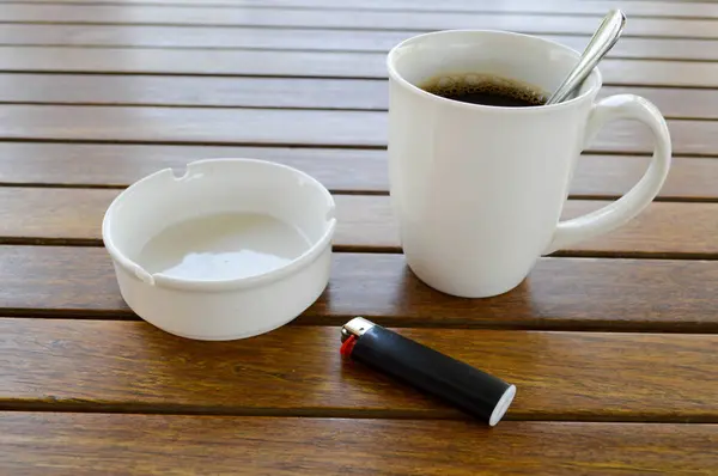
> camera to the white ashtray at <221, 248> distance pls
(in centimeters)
Somewhere near 48.2 cm.
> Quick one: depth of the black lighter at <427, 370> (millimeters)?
The depth is 429 mm.
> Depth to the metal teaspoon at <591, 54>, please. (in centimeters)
Roughly 45.3 cm.
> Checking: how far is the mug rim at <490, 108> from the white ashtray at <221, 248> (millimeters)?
Straight line: 130 mm.
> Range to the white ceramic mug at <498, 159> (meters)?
I'd estimate 0.439 m.
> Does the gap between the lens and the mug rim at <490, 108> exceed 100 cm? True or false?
False.
